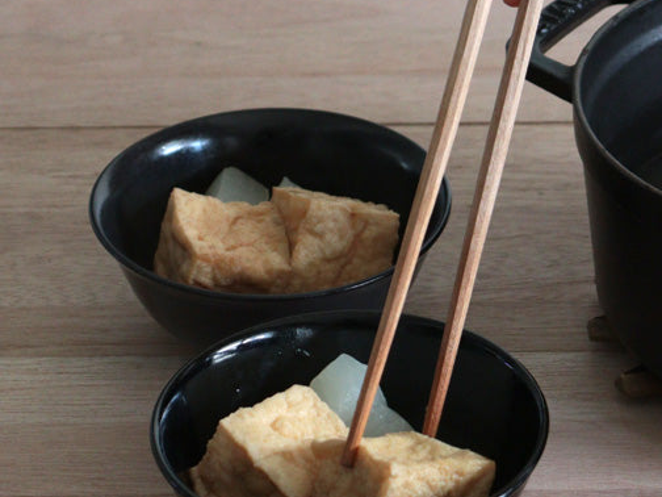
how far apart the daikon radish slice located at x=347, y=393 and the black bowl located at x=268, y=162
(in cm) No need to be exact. 17 cm
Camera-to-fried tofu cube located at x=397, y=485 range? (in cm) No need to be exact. 62 cm
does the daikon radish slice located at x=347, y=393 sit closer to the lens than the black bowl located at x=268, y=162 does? Yes
